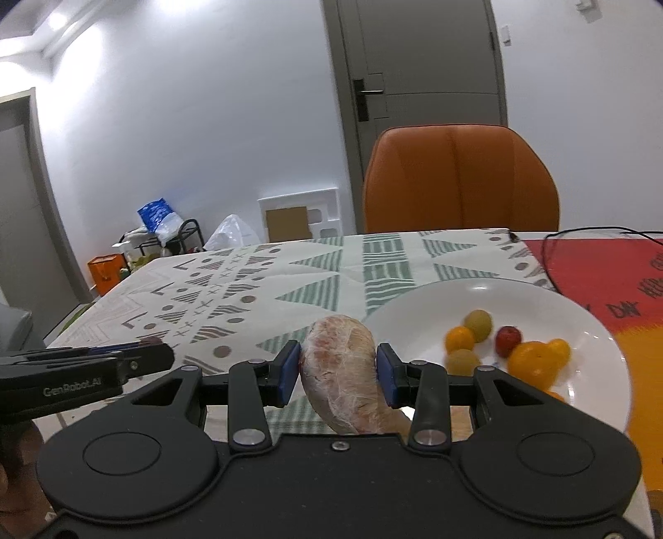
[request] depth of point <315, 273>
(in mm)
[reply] 393 mm from the camera.
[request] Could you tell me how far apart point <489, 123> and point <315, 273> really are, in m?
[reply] About 1.499 m, straight-line.
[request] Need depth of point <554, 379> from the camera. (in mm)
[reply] Roughly 164 mm.
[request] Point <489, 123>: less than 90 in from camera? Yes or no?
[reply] Yes
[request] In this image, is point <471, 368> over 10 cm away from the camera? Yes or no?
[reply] Yes
